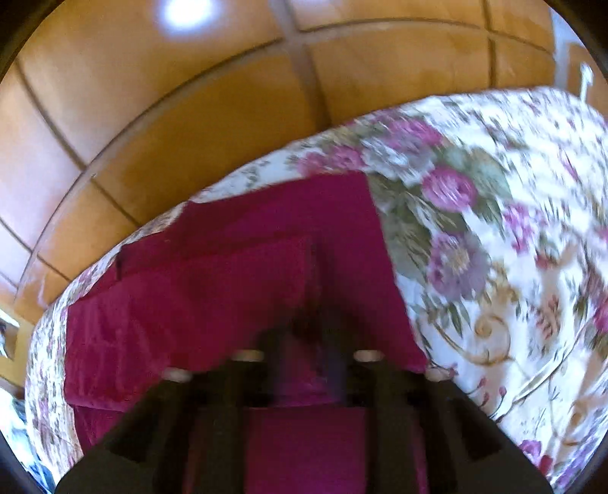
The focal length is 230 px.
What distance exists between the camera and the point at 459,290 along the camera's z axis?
137 mm

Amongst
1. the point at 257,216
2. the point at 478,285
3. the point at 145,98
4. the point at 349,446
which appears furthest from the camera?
the point at 145,98

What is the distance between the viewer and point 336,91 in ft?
0.928

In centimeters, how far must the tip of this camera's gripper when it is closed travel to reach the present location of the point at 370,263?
5.6

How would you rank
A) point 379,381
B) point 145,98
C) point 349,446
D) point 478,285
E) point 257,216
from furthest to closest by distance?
point 145,98 > point 257,216 > point 478,285 > point 349,446 > point 379,381

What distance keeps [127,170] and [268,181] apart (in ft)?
0.865

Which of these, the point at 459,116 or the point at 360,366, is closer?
the point at 360,366

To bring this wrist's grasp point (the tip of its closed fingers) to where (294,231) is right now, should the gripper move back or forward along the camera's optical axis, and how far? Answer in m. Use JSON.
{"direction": "forward", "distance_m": 0.036}

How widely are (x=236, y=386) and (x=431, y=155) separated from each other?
0.252 meters

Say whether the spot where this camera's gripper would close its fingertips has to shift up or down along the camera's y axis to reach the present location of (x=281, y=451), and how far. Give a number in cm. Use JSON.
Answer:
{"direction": "down", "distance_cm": 8.2}

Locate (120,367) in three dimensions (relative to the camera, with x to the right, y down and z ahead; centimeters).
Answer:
(-16.4, 10.0, 14.4)

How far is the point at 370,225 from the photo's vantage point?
160 mm

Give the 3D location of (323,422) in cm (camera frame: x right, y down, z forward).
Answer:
(1.2, 9.6, 11.0)

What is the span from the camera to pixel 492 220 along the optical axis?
150 mm

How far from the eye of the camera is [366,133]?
245mm

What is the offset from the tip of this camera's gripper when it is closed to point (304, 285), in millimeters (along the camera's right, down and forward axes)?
(-1, -18, 10)

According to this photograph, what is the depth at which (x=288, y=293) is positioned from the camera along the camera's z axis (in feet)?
0.451

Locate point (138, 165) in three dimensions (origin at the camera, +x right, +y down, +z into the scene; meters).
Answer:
(-0.267, -0.145, 0.290)

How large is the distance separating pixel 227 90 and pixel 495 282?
0.366 metres

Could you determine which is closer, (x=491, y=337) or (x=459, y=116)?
(x=491, y=337)

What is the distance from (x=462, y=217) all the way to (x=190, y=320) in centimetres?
22.7

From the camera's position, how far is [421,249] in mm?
162

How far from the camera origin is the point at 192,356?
0.136 meters

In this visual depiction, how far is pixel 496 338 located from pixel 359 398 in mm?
115

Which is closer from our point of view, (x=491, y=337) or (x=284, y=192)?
(x=491, y=337)

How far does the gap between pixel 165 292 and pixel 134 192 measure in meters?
0.285

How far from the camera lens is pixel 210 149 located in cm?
31.3
